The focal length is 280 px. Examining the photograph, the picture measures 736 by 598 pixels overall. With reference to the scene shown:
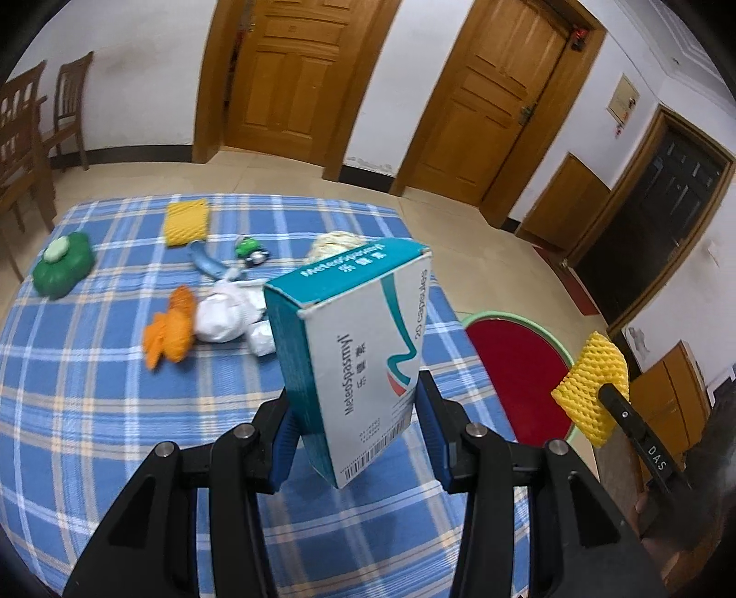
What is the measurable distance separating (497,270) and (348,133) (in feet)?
3.980

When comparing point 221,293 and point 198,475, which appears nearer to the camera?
point 198,475

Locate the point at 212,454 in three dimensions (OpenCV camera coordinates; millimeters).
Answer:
(-42, 41, 61)

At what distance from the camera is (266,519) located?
139 mm

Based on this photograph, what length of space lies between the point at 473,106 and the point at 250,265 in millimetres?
1994

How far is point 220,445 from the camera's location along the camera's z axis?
0.065m

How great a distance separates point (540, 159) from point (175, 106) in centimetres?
244.7

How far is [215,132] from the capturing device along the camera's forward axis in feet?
4.649

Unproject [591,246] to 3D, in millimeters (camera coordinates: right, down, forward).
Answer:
(2180, -553, 2037)

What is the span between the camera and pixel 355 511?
6.30 inches

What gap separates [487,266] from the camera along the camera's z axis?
5.187 feet

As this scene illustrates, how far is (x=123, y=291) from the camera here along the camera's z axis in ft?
0.674

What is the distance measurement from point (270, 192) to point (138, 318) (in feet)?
4.535

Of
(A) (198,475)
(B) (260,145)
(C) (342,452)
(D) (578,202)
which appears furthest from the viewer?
(D) (578,202)

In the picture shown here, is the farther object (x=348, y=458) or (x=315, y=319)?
(x=348, y=458)

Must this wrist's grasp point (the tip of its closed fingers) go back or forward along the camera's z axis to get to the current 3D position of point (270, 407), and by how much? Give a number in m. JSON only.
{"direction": "back", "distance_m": 0.043}

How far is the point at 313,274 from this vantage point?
0.071 m

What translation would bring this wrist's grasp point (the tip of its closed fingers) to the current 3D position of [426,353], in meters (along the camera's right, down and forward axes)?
(0.061, 0.014, 0.142)

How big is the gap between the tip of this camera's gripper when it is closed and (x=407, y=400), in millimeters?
29

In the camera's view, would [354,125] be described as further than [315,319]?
Yes

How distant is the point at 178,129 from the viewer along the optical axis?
1.217 metres

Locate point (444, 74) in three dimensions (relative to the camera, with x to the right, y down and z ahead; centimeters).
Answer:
(45.2, -130.0, 116.3)

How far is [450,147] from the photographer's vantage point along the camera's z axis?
174.9cm

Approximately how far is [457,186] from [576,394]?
7.048ft

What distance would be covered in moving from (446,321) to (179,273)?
0.295 metres

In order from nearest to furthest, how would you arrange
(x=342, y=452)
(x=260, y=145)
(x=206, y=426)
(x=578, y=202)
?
(x=342, y=452)
(x=206, y=426)
(x=260, y=145)
(x=578, y=202)

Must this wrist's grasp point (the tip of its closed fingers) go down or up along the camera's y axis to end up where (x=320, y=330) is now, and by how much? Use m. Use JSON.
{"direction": "up", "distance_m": 0.029}
